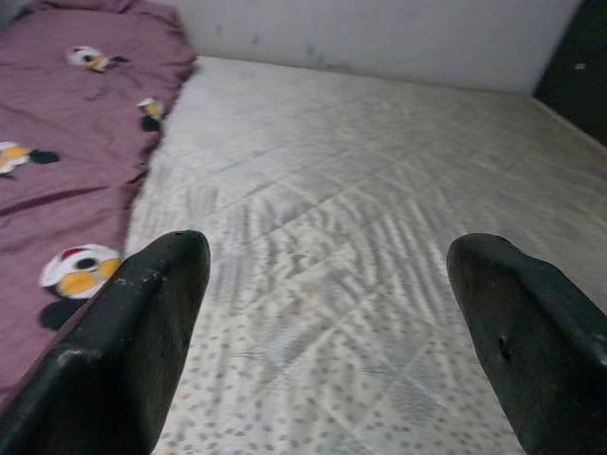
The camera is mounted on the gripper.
what depth is point column 45, row 287 at

18 inches

Which of point column 305, row 88 and point column 315, row 408 is at the greater distance from the camera?

point column 305, row 88

Is point column 325, row 367 less than 40 inches away from where the picture was taken?

yes

Along the viewing direction, how far away is point column 521, row 300?

3 inches

From where this photo was taken, how far away is point column 241, row 401?

16 inches

